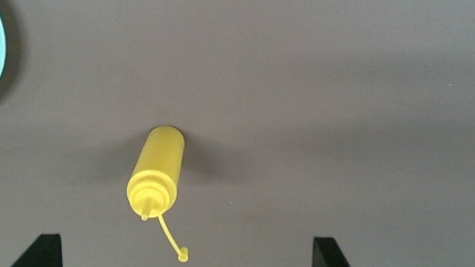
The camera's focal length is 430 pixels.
Only counting the approach direction, the yellow squeeze bottle near (154,182) is forward of the fingertip plane by 230 mm.
To line the gripper up with the yellow squeeze bottle near (154,182), it needs to move 48 mm to the left.
